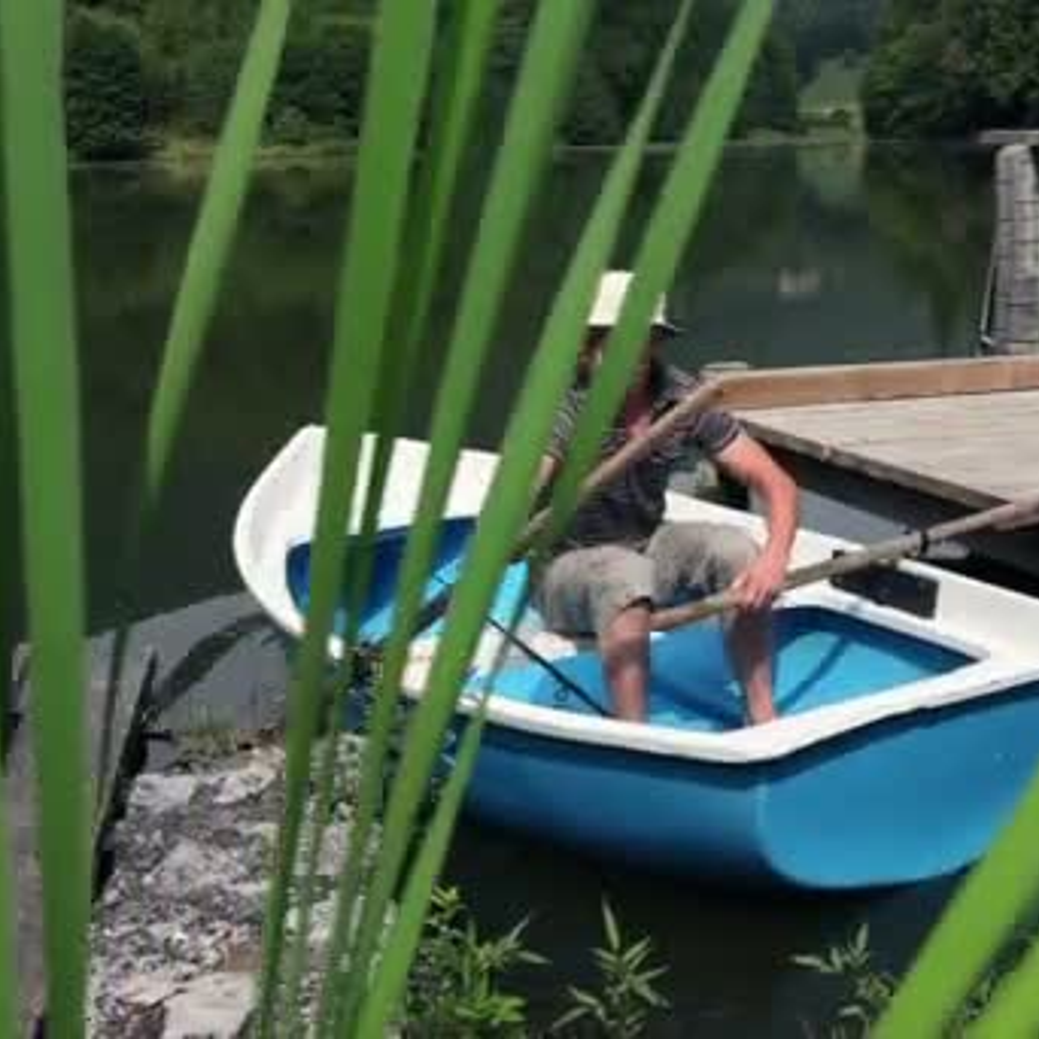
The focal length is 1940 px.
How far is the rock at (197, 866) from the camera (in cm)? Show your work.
Edge pixels: (144, 882), (248, 871)
Physical span ≈ 20.7 cm
Apparent span = √((248 − 144)² + (882 − 871)²) = 105 px
Depth = focal length × physical span ÷ apparent span = 1940 × 20.7 ÷ 105 = 382.5 cm
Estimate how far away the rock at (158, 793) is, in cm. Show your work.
Edge pixels: (129, 793), (194, 793)
Physical span ≈ 14.9 cm
Apparent span = 194 − 129 = 65 px
Depth = focal length × physical span ÷ apparent span = 1940 × 14.9 ÷ 65 = 444.7 cm
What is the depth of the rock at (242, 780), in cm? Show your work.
Edge pixels: (215, 778), (281, 765)
Physical span ≈ 15.4 cm
Apparent span = √((281 − 215)² + (778 − 765)²) = 67 px
Depth = focal length × physical span ÷ apparent span = 1940 × 15.4 ÷ 67 = 445.9 cm
